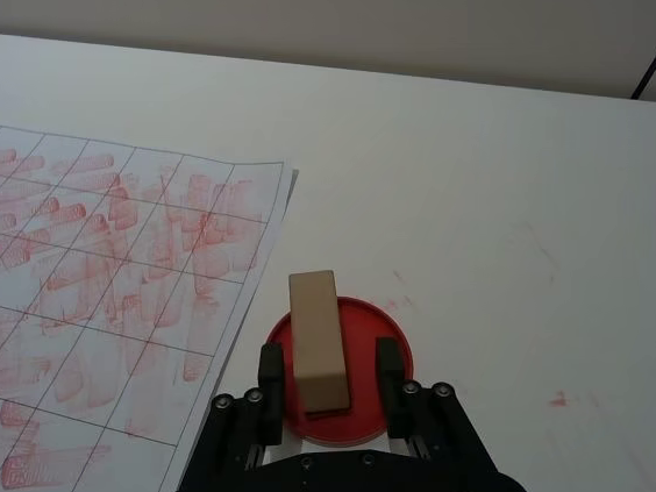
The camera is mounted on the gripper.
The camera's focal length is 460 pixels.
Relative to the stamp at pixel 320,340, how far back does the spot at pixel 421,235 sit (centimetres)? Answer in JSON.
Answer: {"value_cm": 8.3}
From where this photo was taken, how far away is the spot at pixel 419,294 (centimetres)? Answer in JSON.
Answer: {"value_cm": 22.9}
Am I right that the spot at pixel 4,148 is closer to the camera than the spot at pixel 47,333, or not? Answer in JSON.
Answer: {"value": false}
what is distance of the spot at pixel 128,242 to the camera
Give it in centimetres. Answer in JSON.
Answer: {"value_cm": 24.7}
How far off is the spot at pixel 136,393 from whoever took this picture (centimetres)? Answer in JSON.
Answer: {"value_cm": 20.2}
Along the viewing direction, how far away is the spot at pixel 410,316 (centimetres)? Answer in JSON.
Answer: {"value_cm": 22.2}
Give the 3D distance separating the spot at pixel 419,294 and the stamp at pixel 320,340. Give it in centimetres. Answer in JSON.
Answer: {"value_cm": 7.9}
